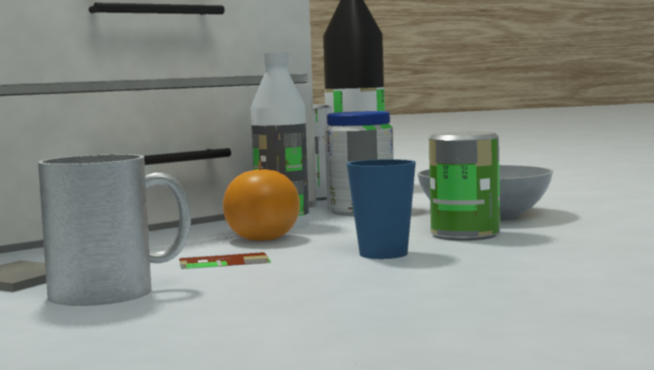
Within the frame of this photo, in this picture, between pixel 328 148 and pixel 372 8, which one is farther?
pixel 372 8

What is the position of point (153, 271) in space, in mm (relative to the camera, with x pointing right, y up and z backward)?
(-162, -81, -877)

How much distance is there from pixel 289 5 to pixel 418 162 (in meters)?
0.69

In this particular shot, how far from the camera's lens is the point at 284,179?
1008mm

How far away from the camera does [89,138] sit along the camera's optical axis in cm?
104.0

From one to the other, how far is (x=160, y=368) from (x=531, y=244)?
480 mm

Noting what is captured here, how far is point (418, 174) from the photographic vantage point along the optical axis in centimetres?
112.3

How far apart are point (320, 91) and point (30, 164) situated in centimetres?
276.7

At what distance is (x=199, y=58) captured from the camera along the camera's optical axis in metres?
1.12

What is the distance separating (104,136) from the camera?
1.05 meters

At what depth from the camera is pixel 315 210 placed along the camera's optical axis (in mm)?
1237

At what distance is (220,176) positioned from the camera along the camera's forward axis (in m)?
1.15

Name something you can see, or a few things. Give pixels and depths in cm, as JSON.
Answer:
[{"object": "mug", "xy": [102, 227], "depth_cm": 74.8}, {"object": "bottle", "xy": [281, 129], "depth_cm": 107.0}]

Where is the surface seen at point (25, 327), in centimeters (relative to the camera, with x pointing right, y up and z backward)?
(-22.2, -10.5, -69.1)

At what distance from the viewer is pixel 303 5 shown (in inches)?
47.90

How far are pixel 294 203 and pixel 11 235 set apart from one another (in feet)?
0.99

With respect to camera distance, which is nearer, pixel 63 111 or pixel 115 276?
pixel 115 276

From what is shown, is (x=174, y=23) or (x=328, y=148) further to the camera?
(x=328, y=148)
